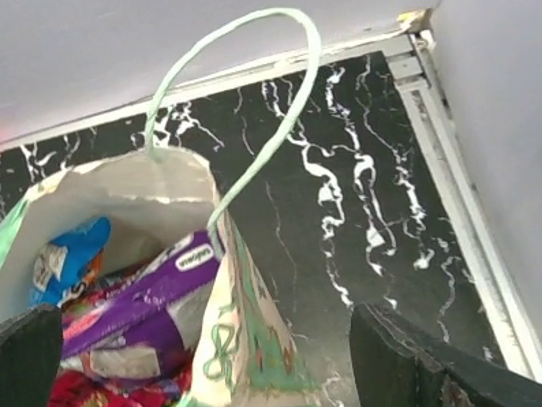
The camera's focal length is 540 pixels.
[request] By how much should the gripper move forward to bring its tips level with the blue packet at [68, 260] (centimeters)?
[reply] The blue packet at [68, 260] is 13.1 centimeters ahead.
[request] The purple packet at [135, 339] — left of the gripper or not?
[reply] Yes.
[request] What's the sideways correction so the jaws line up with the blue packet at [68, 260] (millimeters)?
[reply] Roughly 95 millimeters left.
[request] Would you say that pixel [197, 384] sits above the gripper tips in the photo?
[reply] No.
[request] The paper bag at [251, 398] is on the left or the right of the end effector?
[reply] Right, as far as I can tell.
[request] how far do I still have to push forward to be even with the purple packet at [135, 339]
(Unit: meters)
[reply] 0.072 meters ahead.
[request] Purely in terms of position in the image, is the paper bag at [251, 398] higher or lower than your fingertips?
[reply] In the image, the paper bag at [251, 398] appears lower than the fingertips.
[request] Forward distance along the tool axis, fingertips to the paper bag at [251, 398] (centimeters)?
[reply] Around 3.2 centimeters forward.
